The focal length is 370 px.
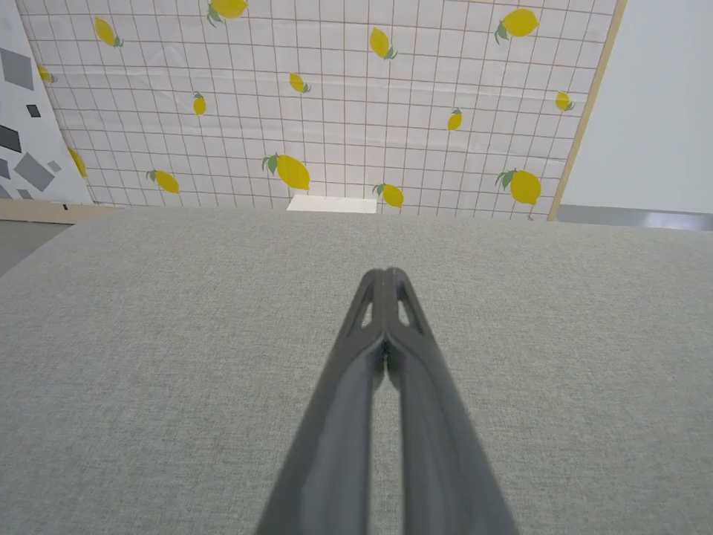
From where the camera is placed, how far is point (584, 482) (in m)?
0.18

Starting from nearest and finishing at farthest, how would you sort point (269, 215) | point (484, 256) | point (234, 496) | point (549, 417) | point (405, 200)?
point (234, 496) < point (549, 417) < point (484, 256) < point (269, 215) < point (405, 200)

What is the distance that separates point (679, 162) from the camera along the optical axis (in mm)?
976

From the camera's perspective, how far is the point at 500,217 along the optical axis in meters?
0.93

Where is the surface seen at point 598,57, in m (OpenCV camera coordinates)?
(0.498, -0.433, 0.695)

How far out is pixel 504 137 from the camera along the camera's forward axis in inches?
31.87

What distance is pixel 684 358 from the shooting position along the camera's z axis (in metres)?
0.24

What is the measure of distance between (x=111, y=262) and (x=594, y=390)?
40.6 cm

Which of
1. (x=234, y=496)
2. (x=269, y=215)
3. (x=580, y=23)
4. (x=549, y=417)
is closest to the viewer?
(x=234, y=496)

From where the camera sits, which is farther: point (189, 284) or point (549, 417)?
point (189, 284)

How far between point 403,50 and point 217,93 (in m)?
0.42

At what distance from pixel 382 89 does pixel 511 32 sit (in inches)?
11.06

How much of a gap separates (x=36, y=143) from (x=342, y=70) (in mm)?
804

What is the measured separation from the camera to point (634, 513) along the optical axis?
17.0 cm

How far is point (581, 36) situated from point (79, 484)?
96.1 cm

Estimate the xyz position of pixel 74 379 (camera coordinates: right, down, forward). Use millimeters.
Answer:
(-181, 72, 236)

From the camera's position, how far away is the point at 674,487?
6.99 inches

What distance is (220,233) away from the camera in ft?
1.25

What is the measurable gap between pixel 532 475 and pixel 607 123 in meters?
1.08

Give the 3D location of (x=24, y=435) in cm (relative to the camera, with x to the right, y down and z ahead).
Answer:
(-18.7, 9.5, 20.6)

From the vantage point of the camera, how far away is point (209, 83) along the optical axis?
0.79 meters

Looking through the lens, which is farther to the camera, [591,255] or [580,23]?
[580,23]

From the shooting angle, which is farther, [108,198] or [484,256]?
[108,198]
